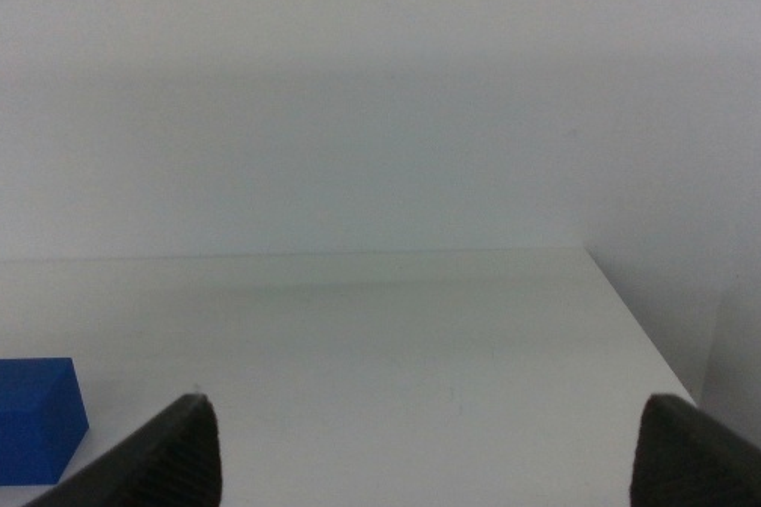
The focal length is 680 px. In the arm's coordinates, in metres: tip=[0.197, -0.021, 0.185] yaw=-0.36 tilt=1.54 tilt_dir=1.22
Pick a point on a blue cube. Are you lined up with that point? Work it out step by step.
Blue cube: pixel (14, 423)
Where the gripper would land, going straight down: below the picture
Gap right in the picture ≈ -0.204 m
Gap up in the picture ≈ 0.196 m
Picture right, in the arm's axes = (cos(yaw), sin(yaw)) = (cos(-0.36), sin(-0.36)) = (0.936, -0.352)
Picture up, in the arm's axes = (-sin(yaw), cos(yaw)) = (0.352, 0.936)
Move = gap right · picture right + gap up · picture up = -0.204 · (0.936, -0.352) + 0.196 · (0.352, 0.936) = (-0.122, 0.255) m
Target = tip + move = (0.197, -0.021) + (-0.122, 0.255) = (0.075, 0.234) m
Distance to move = √((-0.122)² + 0.255²) = 0.283 m
Lined up (within 0.02 m)? 0.283 ≥ 0.02, so no
